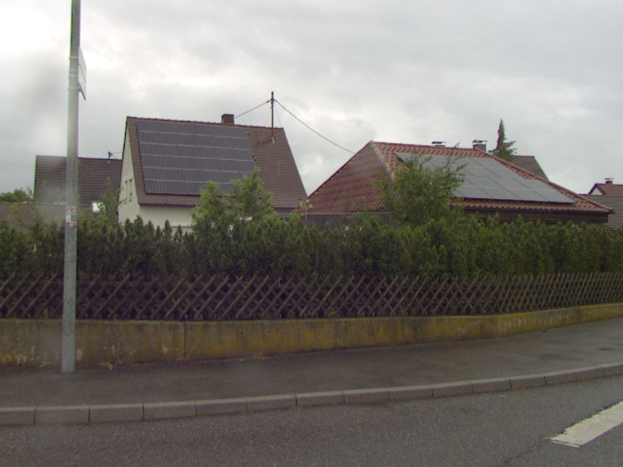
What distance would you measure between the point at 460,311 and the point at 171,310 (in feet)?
15.7

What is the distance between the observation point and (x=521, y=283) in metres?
10.5

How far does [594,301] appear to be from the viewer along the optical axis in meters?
12.5

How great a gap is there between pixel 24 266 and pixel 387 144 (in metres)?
17.1

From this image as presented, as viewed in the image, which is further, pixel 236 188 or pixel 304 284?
pixel 236 188

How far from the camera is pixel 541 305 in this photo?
11.0 metres

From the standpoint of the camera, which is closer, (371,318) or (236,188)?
(371,318)

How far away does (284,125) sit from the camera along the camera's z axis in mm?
36551

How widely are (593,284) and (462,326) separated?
4171 mm

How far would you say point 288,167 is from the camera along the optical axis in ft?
113

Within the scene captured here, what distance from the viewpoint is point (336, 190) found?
76.7ft

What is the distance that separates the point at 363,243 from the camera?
361 inches

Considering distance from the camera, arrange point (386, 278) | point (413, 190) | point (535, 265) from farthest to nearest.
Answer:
point (413, 190) > point (535, 265) > point (386, 278)

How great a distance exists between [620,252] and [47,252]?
1148cm

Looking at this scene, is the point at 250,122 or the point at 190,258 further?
the point at 250,122

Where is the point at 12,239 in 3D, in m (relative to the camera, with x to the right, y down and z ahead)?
(-4.10, 0.08, 7.86)

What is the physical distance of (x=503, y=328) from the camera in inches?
396

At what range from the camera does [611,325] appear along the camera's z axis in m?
11.6

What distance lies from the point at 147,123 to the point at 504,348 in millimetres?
27188

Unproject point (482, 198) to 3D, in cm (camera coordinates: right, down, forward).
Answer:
(503, -103, 1986)

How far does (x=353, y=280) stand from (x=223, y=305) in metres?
2.00

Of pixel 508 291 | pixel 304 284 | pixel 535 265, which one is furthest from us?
pixel 535 265

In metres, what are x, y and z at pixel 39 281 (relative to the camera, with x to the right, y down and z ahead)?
(-3.44, 0.58, 7.29)
